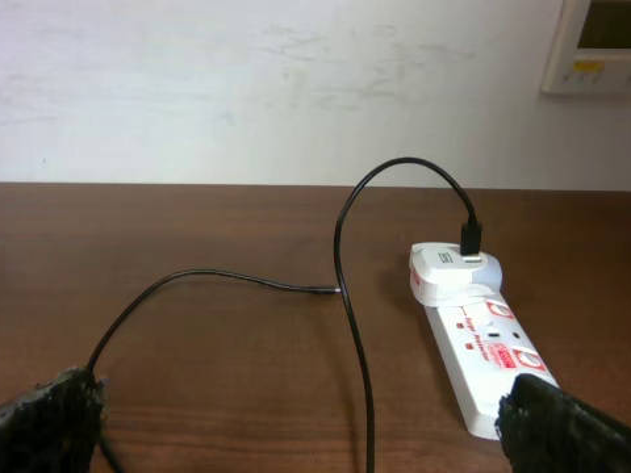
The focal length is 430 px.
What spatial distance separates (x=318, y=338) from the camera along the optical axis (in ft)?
1.152

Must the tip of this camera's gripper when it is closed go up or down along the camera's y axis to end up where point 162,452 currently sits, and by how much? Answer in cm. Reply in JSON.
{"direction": "down", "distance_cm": 9.9}

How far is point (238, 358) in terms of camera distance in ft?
1.080

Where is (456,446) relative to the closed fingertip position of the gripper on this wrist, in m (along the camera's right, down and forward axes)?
(0.092, 0.099, 0.177)

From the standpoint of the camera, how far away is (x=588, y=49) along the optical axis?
21.12 inches

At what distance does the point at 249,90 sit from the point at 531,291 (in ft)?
1.347

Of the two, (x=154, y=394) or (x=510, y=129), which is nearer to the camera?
(x=154, y=394)

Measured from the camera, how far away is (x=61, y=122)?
1.868 feet

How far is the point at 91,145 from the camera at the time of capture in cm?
58.6

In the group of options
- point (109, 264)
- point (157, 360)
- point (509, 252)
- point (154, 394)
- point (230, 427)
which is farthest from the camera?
point (509, 252)

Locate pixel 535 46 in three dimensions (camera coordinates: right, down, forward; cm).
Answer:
(28.0, -24.2, 54.5)

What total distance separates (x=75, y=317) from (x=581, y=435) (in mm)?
388

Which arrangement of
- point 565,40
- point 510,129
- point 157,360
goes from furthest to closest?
1. point 510,129
2. point 565,40
3. point 157,360

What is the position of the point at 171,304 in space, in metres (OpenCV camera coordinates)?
(-0.130, 0.061, 0.384)

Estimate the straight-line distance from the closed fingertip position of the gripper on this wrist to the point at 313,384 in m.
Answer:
0.227

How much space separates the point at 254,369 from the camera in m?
0.320

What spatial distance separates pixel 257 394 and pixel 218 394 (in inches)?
1.05

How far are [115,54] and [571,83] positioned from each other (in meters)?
0.588

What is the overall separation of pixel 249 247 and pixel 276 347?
0.518ft

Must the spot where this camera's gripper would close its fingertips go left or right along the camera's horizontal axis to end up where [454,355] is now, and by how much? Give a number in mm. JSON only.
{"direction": "right", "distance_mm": 102}

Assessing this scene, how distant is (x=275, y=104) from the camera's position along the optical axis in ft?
1.864

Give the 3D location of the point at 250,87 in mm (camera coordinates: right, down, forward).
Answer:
(-85, -195, 556)

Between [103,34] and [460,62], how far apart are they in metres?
0.451

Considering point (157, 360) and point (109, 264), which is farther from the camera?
point (109, 264)

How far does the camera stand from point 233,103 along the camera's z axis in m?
0.566

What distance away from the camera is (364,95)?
0.567 m

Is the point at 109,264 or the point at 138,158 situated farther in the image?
the point at 138,158
